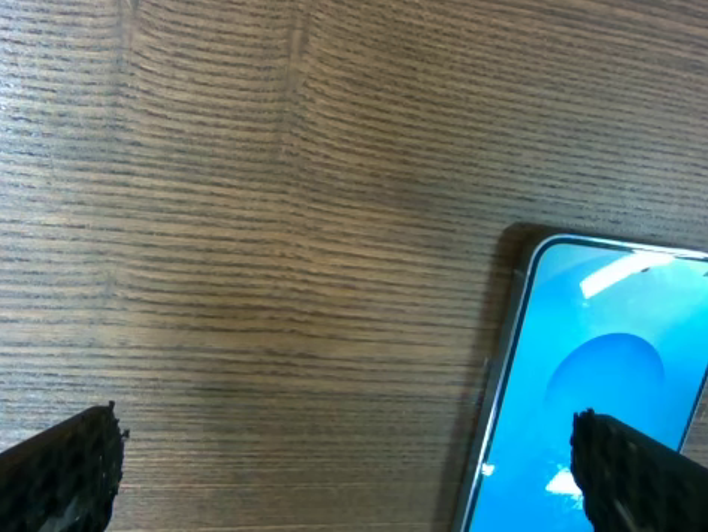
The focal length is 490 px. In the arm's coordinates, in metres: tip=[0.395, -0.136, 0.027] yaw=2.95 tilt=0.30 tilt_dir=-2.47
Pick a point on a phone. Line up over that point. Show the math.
Phone: pixel (622, 305)
Spot straight below the gripper: (326, 356)
Offset right in the picture ≈ 0.084 m
Offset up in the picture ≈ 0.012 m
Picture right, in the arm's axes = (cos(yaw), sin(yaw)) = (cos(2.95), sin(2.95)) = (-0.982, 0.190)
Picture up, in the arm's axes = (-sin(yaw), cos(yaw)) = (-0.190, -0.982)
Move = offset right * picture right + offset up * picture up = 0.084 * (-0.982, 0.190) + 0.012 * (-0.190, -0.982) = (-0.085, 0.004) m
Goal = tip + move = (0.395, -0.136) + (-0.085, 0.004) = (0.310, -0.132) m
Length of the move = sqrt((-0.085)^2 + 0.004^2) = 0.085 m
Lined up already (within 0.02 m)? 0.085 >= 0.02, so no
